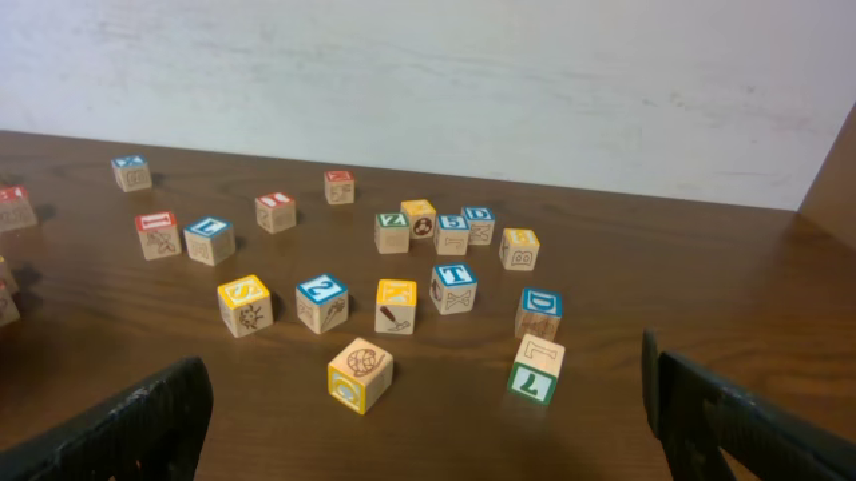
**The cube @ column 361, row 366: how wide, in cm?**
about 3.9 centimetres

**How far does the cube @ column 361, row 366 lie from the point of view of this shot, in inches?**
about 10.7 inches

